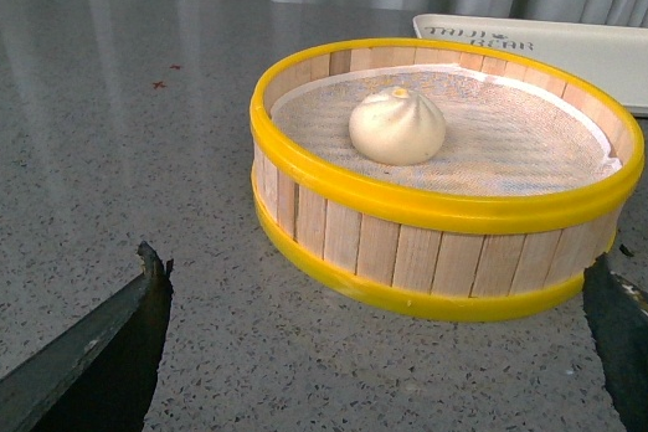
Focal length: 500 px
- the steamer basket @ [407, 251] left/right of gripper: Right
- axial distance tip to the steamer basket: 0.09 m
